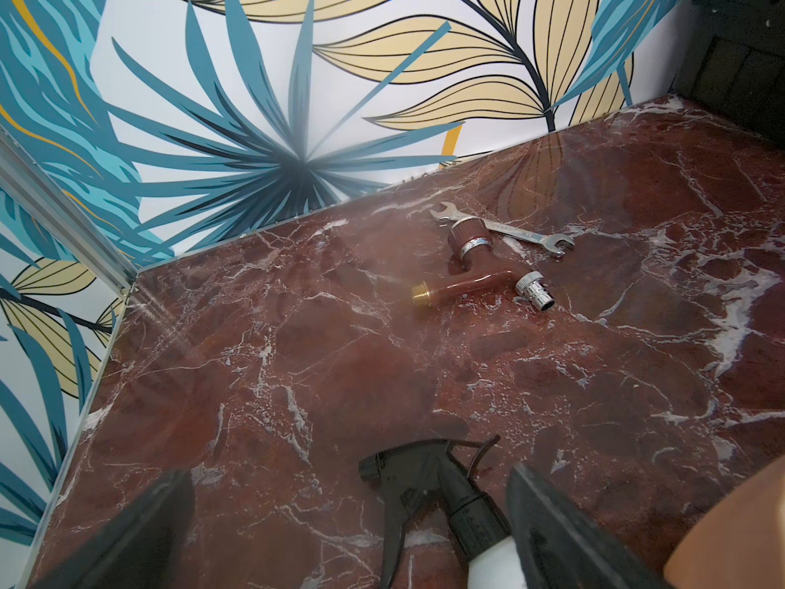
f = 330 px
- What depth does the camera see the wrench @ x=516, y=234 at?
- Somewhere near 13.5 inches.
- What depth does the camera see the brown tap fitting @ x=490, y=273 at?
- Somewhere near 11.7 inches.
- Looking down from my wrist, is the brown tap fitting @ x=490, y=273 off to my left? Return a boolean.
- False
- The wrench @ x=516, y=234 sideways from the fingers: how far?
- Maybe 6.9 inches right.
